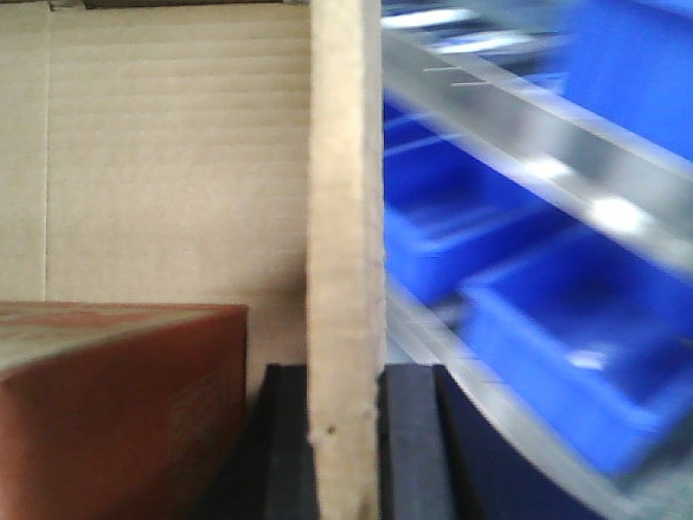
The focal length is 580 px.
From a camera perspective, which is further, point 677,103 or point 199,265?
point 677,103

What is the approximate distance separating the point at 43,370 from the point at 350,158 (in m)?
0.07

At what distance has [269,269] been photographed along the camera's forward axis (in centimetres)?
27.2

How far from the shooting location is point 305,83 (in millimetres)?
269

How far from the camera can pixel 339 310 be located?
0.258ft

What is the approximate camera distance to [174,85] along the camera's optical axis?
0.27m

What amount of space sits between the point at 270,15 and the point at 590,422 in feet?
2.59

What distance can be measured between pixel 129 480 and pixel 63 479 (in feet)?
0.10

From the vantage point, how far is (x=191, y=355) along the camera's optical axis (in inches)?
7.07

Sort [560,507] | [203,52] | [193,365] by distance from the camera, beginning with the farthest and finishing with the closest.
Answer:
[203,52], [193,365], [560,507]

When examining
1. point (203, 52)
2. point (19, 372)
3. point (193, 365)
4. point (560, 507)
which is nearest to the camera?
point (560, 507)

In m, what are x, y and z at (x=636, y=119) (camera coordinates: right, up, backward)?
(0.302, 0.147, -0.604)

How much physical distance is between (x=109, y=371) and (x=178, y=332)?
4.4 centimetres

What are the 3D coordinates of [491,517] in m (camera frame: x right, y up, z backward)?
(0.017, -0.030, -0.069)

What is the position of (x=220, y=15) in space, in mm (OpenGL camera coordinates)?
(-58, 112, -268)

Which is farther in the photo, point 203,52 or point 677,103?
point 677,103

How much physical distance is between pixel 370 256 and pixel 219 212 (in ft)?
0.65

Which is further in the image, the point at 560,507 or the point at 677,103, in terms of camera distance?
the point at 677,103

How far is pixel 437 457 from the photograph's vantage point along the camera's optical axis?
3.44 inches

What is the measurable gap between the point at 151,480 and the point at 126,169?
0.17 metres

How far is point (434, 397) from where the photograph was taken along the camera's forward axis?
99 mm

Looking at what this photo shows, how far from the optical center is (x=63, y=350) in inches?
4.47

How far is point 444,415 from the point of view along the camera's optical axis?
96 millimetres
